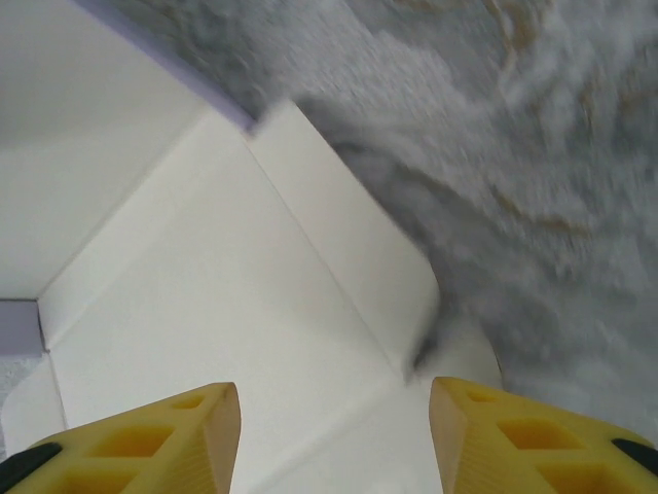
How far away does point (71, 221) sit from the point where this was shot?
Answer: 9.1 inches.
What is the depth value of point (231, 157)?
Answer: Depth: 8.4 inches.
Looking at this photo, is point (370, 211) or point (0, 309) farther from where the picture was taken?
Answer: I'd go with point (0, 309).
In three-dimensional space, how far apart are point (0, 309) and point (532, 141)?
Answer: My estimate is 12.3 inches.
